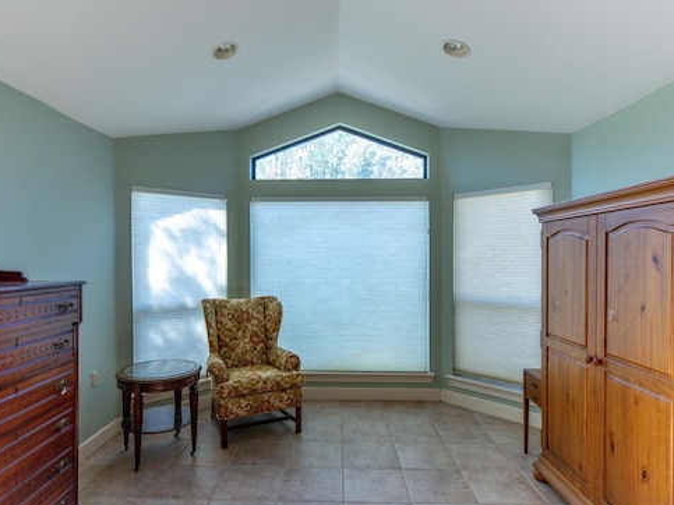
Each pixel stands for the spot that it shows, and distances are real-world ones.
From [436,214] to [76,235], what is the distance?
2961 mm

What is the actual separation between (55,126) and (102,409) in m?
2.04

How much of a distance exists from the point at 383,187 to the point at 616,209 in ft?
7.25

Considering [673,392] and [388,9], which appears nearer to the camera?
[673,392]

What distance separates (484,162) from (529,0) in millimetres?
1692

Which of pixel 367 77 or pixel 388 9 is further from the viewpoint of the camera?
pixel 367 77

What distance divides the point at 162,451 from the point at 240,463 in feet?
2.07

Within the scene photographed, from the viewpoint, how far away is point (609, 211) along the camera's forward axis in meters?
1.81

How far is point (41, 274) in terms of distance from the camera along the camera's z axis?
2398 mm

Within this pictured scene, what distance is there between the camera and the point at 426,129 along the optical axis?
3.76 meters

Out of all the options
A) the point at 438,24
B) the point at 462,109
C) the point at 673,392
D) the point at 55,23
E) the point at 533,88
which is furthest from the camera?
the point at 462,109

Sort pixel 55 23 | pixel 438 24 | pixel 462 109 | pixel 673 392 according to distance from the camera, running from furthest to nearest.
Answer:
pixel 462 109 → pixel 438 24 → pixel 55 23 → pixel 673 392

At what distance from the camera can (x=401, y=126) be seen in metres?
3.79

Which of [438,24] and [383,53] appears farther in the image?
[383,53]

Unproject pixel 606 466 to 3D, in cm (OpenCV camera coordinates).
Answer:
(129, 103, 182)

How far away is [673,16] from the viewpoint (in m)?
1.83

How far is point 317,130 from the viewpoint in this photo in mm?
3847

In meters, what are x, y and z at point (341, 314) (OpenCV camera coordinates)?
(0.04, 0.61, 3.76)

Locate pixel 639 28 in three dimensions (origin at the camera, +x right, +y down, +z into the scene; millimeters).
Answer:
(1510, -1114, 1963)

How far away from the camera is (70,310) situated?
1.88 metres

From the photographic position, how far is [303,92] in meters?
3.50

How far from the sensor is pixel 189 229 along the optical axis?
11.3 feet

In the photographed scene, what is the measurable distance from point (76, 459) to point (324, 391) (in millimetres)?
2206
